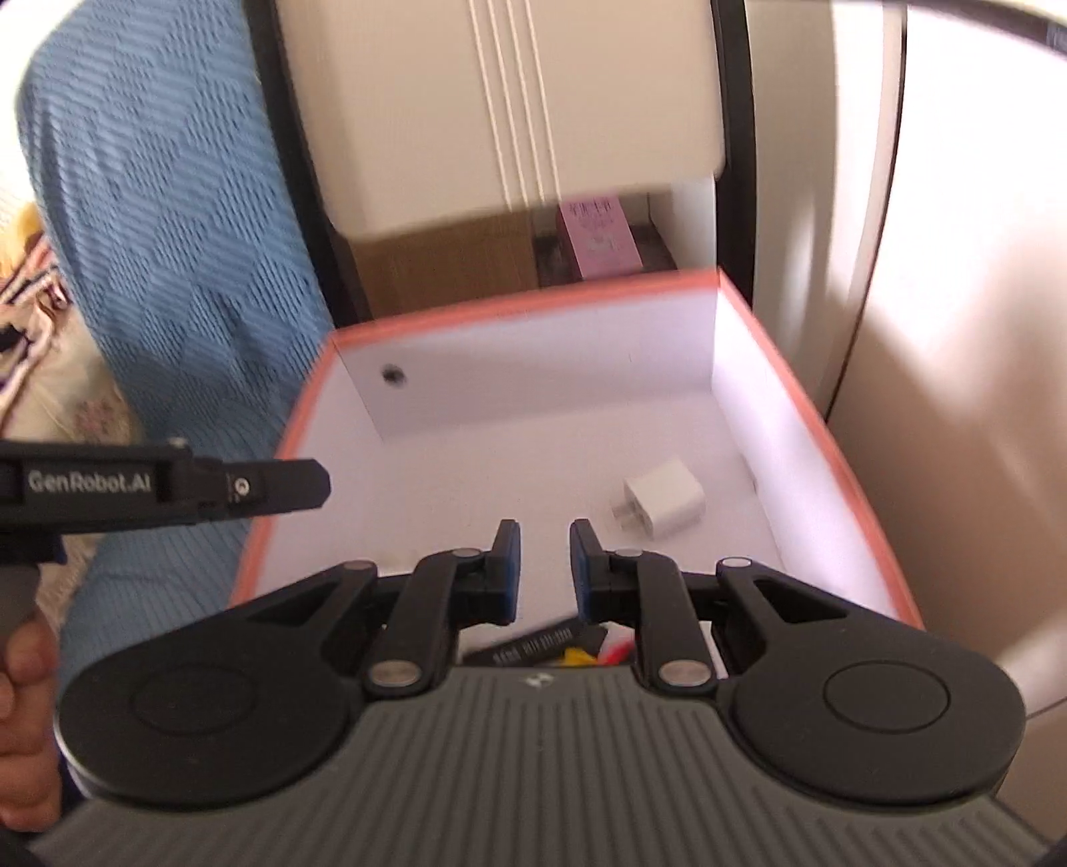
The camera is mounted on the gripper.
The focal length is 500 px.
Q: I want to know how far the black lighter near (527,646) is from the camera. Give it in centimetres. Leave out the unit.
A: 26.7
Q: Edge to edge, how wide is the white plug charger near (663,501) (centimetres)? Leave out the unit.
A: 5.9
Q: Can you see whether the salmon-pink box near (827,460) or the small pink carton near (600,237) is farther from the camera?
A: small pink carton
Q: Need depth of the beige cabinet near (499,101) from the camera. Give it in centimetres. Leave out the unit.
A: 26.8
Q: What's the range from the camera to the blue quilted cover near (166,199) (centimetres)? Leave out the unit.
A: 28.6
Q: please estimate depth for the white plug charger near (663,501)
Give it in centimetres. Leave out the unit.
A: 30.8
